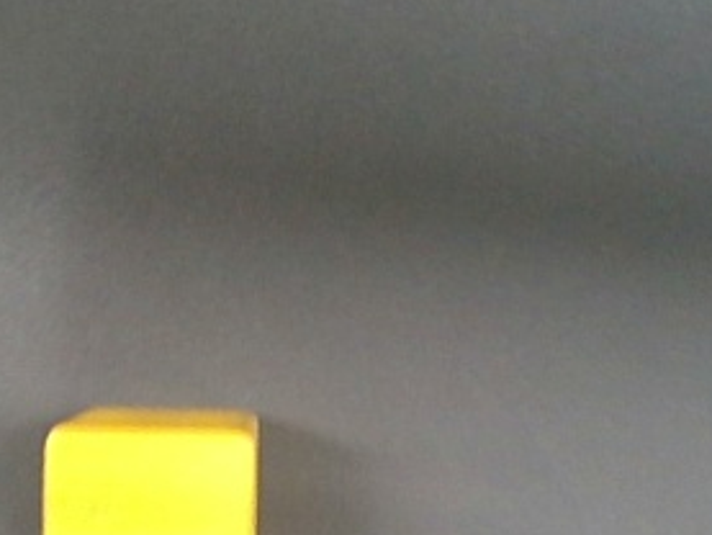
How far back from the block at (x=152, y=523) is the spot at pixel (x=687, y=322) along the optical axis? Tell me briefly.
Looks like 67 millimeters.

